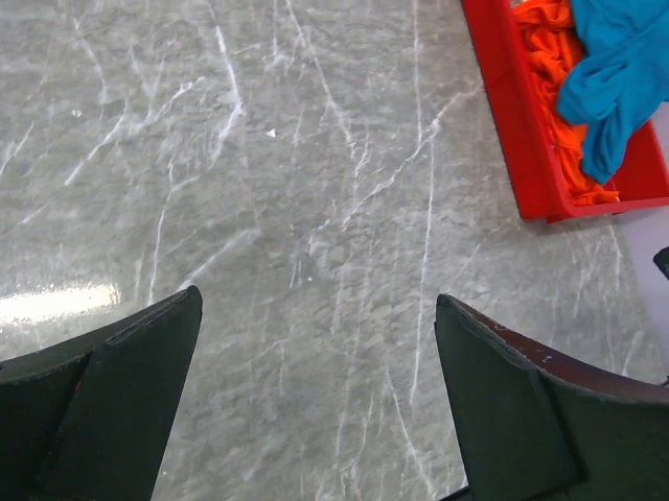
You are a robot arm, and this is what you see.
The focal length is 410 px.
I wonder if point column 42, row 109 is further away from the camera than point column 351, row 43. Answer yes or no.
no
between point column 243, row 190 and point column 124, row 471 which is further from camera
point column 243, row 190
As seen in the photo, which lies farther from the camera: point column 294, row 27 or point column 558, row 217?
point column 558, row 217
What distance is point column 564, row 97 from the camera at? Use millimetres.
roughly 503 mm
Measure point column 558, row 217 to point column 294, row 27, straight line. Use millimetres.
roughly 422 mm
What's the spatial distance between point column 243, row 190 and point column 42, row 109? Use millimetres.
roughly 179 mm
